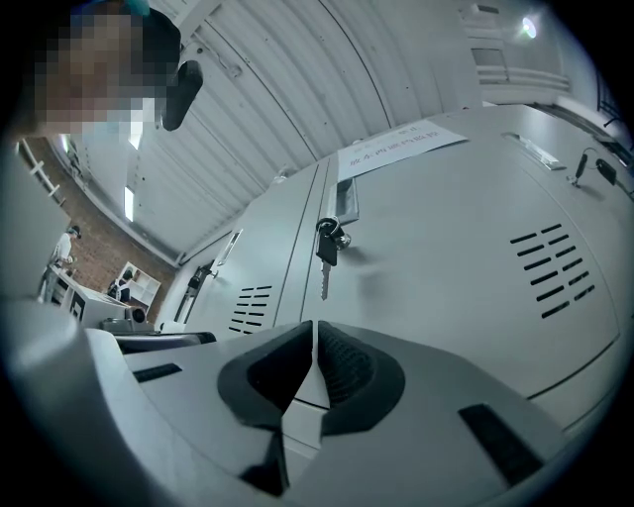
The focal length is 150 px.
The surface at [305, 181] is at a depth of 31 centimetres.
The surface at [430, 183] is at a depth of 13 centimetres.
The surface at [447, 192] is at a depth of 11 centimetres.
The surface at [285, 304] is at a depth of 14 centimetres.
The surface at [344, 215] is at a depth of 17 centimetres.
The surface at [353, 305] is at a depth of 11 centimetres.
